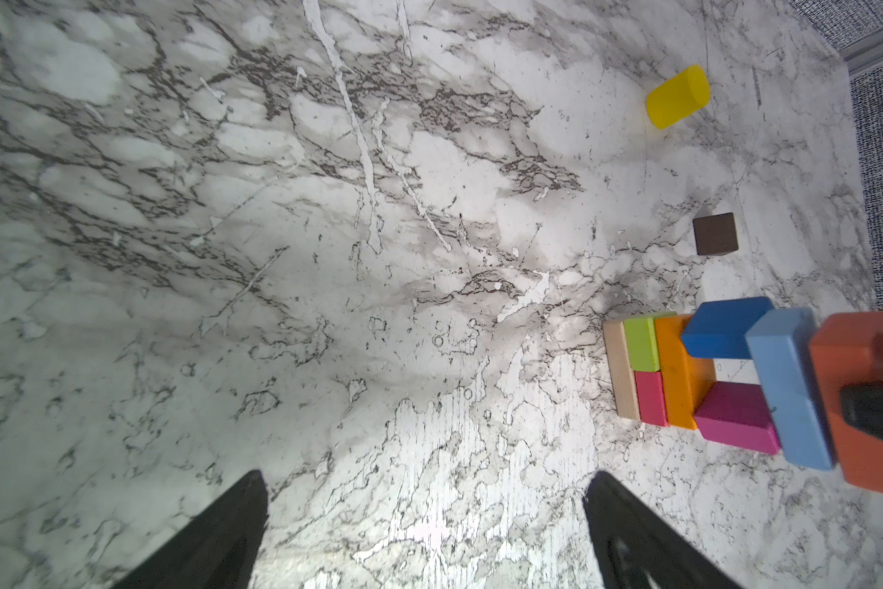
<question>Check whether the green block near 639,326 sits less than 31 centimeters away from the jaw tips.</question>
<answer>yes</answer>
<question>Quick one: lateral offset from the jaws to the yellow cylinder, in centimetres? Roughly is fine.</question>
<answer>19 centimeters to the right</answer>
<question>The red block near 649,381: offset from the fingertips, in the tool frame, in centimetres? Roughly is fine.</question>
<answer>13 centimeters to the right, then 4 centimeters down, then 9 centimeters forward</answer>
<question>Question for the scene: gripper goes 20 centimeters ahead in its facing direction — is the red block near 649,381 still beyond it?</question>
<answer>no</answer>
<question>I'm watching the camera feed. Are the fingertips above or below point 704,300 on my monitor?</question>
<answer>below</answer>
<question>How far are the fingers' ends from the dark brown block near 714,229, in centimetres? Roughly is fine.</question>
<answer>32 centimeters</answer>
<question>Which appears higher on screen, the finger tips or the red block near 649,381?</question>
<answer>the red block near 649,381</answer>
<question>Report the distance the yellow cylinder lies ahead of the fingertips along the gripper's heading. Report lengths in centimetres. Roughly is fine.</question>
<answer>22 centimeters</answer>
